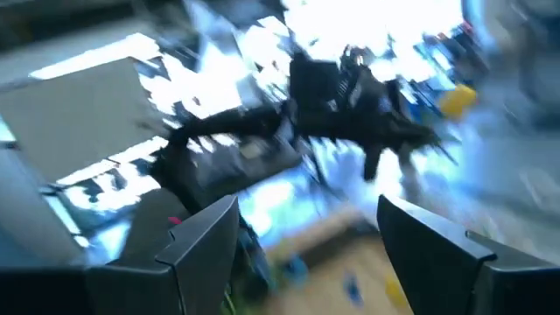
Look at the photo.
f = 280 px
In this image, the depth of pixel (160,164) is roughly 22 inches.
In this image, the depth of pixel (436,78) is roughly 152 inches.
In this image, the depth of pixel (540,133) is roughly 98 inches.
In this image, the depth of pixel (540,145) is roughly 92 inches.
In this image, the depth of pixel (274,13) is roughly 136 inches.
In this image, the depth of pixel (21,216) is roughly 106 inches.
